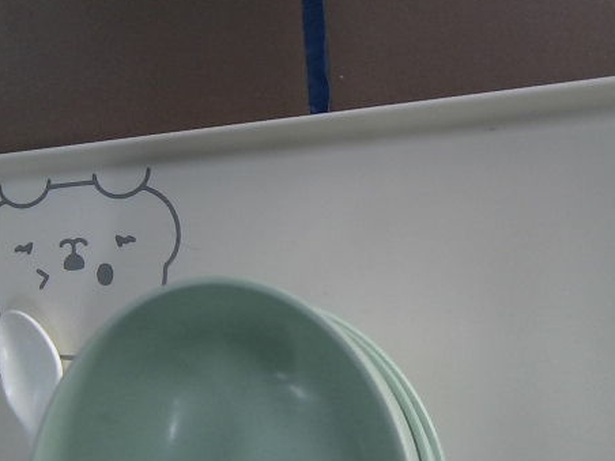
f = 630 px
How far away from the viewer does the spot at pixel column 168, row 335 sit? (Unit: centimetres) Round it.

about 24 cm

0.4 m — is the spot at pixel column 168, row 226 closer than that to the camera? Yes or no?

yes

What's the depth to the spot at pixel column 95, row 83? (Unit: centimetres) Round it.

about 31 cm

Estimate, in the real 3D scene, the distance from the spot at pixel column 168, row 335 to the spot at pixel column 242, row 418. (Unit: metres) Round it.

about 0.04 m

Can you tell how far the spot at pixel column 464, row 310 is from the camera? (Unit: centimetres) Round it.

about 25 cm

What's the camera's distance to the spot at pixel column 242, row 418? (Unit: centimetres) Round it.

about 24 cm

